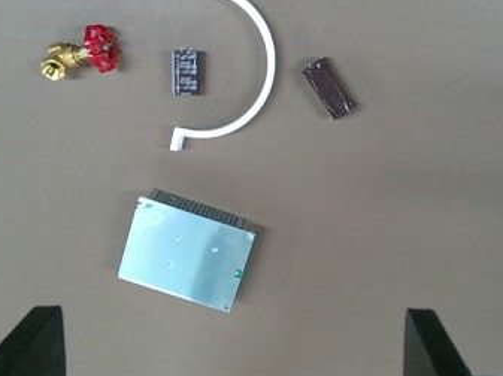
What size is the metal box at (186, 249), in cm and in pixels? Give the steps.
Real span ~ 12.9 cm
Endpoints: (131, 231), (244, 268)
Span in pixels = sqrt((244 - 131)**2 + (268 - 231)**2) = 119 px
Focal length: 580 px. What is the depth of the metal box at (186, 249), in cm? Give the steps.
Depth = focal length * real span / span in pixels = 580 * 12.9 / 119 = 62.9 cm
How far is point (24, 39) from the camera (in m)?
0.630
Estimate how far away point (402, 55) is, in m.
0.613
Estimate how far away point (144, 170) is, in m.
0.651
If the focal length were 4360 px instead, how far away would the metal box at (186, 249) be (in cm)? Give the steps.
Depth = focal length * real span / span in pixels = 4360 * 12.9 / 119 = 472.6 cm
